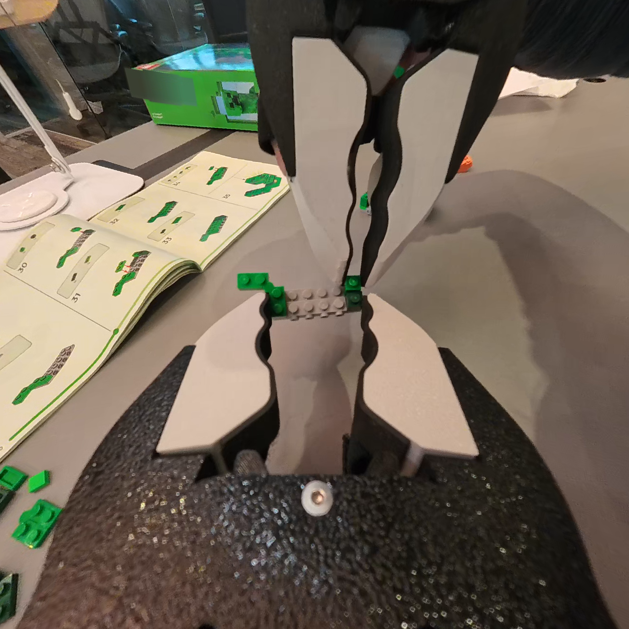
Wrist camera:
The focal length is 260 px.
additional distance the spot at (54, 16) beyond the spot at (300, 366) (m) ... 1.961
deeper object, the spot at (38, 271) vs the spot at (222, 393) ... spot at (38, 271)
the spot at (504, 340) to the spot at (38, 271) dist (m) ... 0.388
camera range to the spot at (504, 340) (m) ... 0.186
